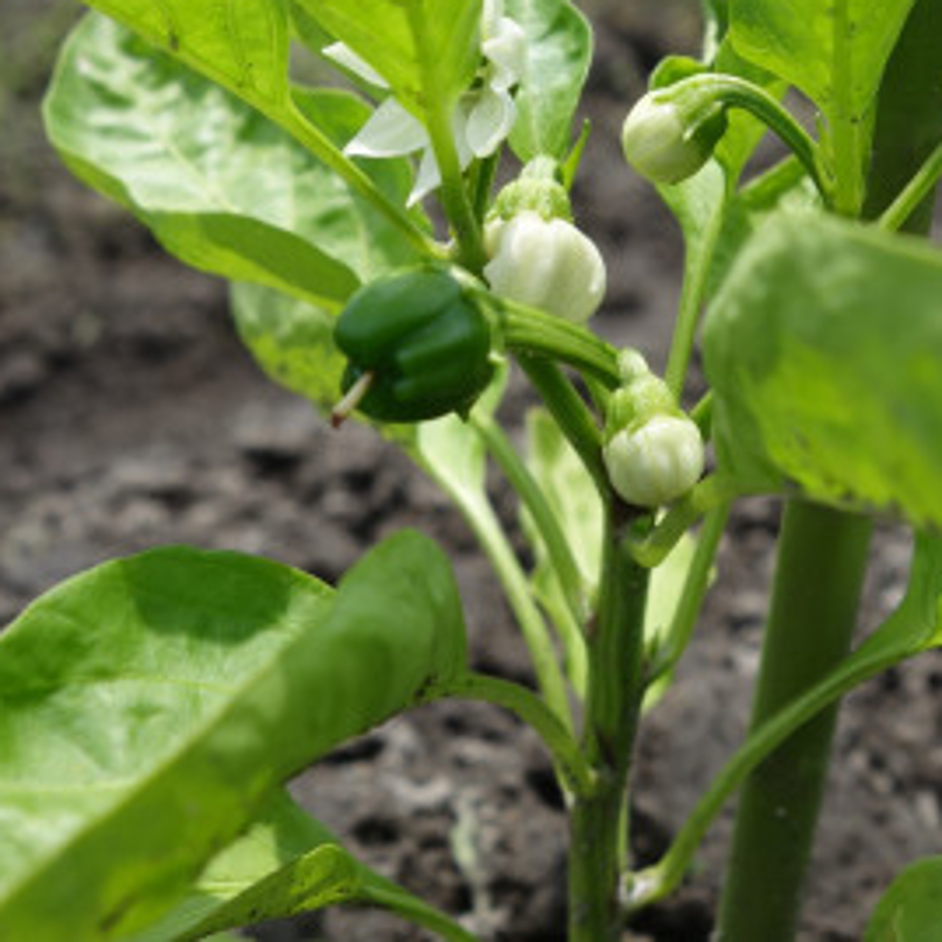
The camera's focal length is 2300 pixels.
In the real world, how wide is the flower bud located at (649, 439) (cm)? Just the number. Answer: 1.1
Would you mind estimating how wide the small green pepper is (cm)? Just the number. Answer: 2.0
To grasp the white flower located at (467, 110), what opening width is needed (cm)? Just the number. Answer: 2.6
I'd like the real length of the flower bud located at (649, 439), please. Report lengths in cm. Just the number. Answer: 1.8
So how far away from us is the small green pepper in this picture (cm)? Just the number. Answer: 25.8
